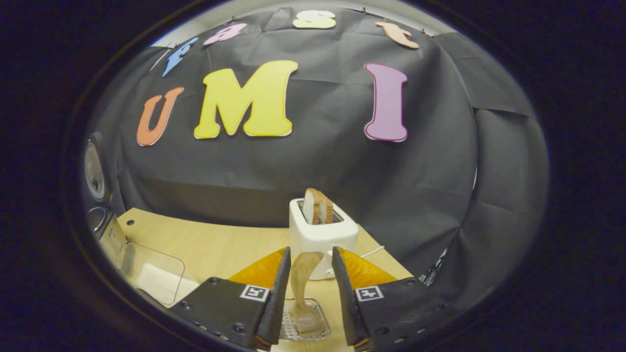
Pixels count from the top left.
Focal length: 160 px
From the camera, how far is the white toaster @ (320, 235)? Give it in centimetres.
about 26.4 cm

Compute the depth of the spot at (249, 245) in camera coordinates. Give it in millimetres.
about 439 mm

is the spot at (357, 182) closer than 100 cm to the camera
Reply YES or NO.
YES

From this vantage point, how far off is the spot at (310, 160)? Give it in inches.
about 17.4 in

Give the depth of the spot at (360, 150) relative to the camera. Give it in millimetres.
about 433 mm

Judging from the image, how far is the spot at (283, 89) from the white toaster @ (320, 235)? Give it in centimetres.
about 44.8 cm

